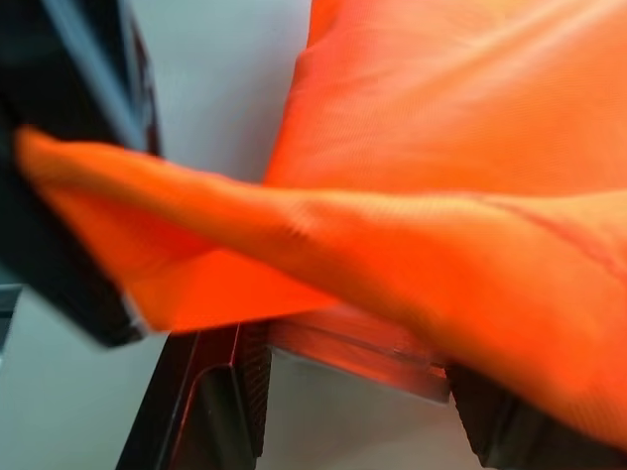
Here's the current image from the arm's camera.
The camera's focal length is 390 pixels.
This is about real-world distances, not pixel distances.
Straight-line distance, point 387,359 to point 411,350: 0.5 cm.
The camera sees point 185,334 at a depth of 6.3 cm.
Measured from the camera, point 224,385 is 6.1 cm away.
Measured from the camera, point 387,359 is 7.7 cm away.
The distance from the camera to point 498,406 is 6.3 cm.
